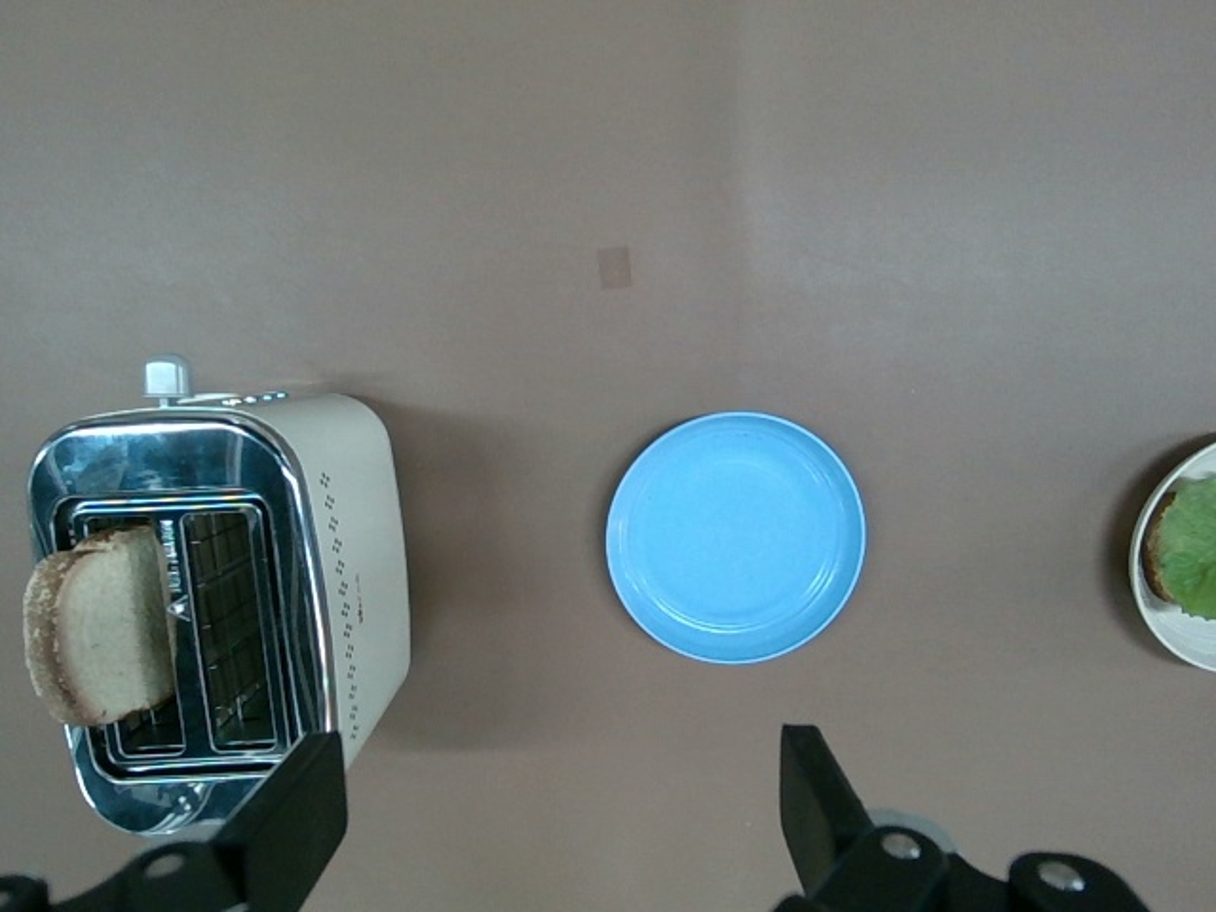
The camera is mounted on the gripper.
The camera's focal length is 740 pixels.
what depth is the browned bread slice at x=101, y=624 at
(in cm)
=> The depth is 37.9 cm.
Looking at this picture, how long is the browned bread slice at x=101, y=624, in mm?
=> 99 mm or so.
